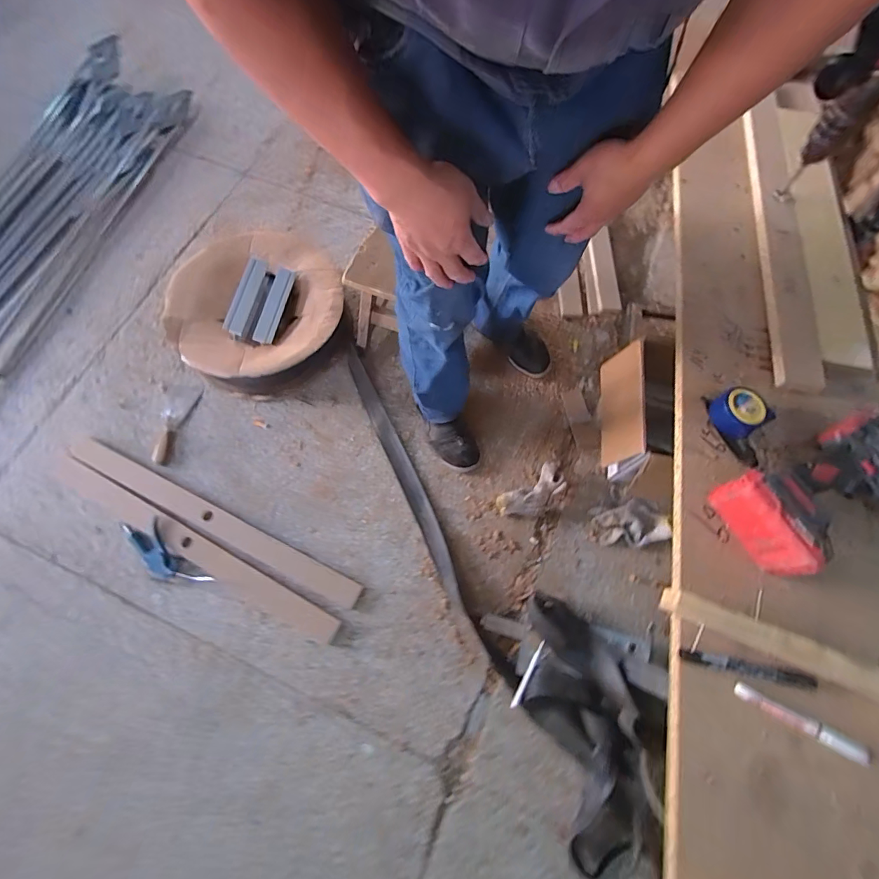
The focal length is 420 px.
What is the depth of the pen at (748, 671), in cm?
47.3
